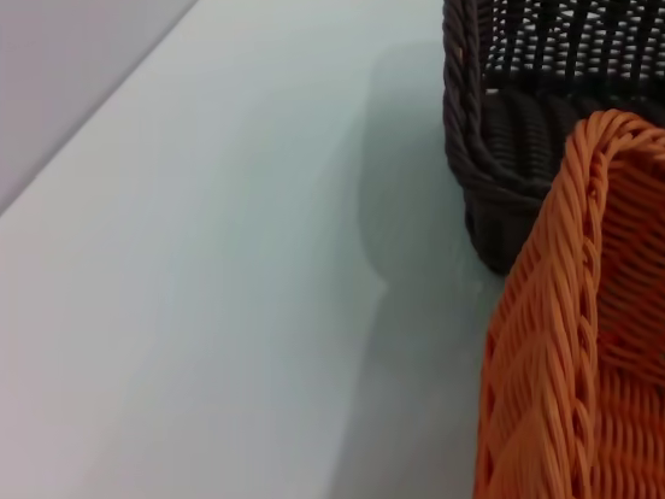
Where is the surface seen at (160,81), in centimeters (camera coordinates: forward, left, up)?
(46.8, 10.9, 10.7)

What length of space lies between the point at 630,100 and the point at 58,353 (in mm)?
367

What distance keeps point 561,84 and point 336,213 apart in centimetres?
18.0

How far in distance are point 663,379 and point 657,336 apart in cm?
2.2

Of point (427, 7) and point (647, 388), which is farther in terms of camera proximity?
point (427, 7)

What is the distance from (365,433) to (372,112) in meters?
0.208

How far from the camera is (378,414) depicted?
1.107ft

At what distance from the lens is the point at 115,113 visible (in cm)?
44.9

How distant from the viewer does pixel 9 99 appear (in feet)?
1.261

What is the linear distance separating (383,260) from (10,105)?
0.693ft

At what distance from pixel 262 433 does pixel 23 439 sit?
0.105 metres

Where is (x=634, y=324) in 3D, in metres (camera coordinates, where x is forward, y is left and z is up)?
(0.322, -0.132, -0.033)

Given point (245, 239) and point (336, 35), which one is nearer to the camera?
point (245, 239)

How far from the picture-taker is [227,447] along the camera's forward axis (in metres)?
0.328

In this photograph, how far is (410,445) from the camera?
329 mm

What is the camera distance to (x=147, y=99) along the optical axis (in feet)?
1.501

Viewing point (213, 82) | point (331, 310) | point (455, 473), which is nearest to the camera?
point (455, 473)

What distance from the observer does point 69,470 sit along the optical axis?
0.322m

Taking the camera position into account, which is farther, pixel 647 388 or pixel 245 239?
pixel 245 239

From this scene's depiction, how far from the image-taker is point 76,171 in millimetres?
420

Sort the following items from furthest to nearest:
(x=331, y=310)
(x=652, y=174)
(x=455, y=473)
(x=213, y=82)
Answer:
(x=213, y=82)
(x=331, y=310)
(x=455, y=473)
(x=652, y=174)

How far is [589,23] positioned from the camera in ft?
1.495

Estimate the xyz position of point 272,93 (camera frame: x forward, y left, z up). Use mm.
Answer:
(464, 38, 99)
